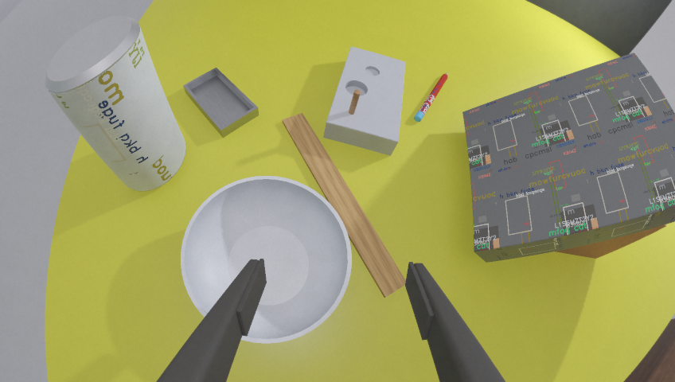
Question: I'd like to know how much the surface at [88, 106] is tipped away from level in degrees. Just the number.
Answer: 90

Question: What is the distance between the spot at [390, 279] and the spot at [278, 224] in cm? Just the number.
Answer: 8.9

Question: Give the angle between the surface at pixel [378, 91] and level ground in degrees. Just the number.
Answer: 0

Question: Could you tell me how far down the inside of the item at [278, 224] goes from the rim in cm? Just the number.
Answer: 3.1

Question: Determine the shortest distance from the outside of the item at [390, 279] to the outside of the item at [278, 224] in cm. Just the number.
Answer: 1.9

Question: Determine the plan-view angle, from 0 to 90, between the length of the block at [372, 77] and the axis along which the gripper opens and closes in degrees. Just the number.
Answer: 79

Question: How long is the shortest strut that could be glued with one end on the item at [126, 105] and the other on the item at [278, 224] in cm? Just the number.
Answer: 5.3

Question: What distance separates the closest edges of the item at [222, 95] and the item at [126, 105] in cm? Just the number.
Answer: 2.7

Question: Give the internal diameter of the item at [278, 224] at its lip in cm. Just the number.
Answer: 9.8

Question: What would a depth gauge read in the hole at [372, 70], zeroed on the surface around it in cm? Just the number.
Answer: 0.3

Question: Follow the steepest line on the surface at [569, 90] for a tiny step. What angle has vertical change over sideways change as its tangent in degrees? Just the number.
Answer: 53

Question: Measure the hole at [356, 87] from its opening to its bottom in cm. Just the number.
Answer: 0.8

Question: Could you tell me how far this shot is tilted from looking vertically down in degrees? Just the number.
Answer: 28

